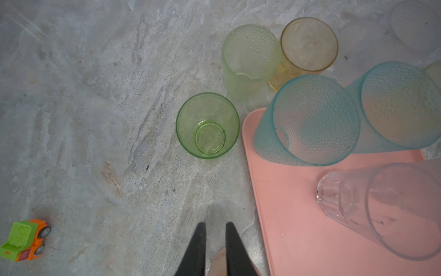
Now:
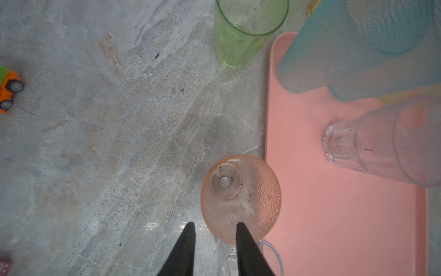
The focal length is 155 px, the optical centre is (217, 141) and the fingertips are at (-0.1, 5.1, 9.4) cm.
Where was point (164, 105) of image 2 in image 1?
[161, 208]
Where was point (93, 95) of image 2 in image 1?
[103, 218]
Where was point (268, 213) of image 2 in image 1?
out of view
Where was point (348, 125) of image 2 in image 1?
[335, 178]
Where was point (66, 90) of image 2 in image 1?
[82, 220]
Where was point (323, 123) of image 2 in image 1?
[311, 179]
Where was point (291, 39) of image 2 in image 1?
[259, 114]
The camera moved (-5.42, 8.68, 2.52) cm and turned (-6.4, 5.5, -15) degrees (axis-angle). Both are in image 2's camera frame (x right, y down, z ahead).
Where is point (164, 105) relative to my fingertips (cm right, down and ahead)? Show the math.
Match in image 1: (161, 208)
Lens distortion: small, but non-square pixels can throw off triangulation
Estimated depth ≈ 20.8 cm
Right of the camera ≈ -7.0 cm
Down from the camera ≈ -4.5 cm
From the fingertips = (right, down, depth) − fingertips = (-7.0, -4.5, 20.8) − (-0.1, 5.1, 9.4) = (-6.9, -9.6, 11.4) cm
Would the fingertips close on that exact spot? no
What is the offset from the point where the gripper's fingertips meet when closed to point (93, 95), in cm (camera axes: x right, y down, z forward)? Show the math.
Match in image 1: (103, 218)
Lens distortion: small, but non-square pixels can throw off triangulation
Estimated depth ≈ 19.7 cm
Right of the camera ≈ -15.7 cm
Down from the camera ≈ -5.5 cm
From the fingertips = (right, down, depth) − fingertips = (-15.7, -5.5, 19.7) − (-0.1, 5.1, 9.4) = (-15.6, -10.6, 10.3) cm
Would the fingertips close on that exact spot? no
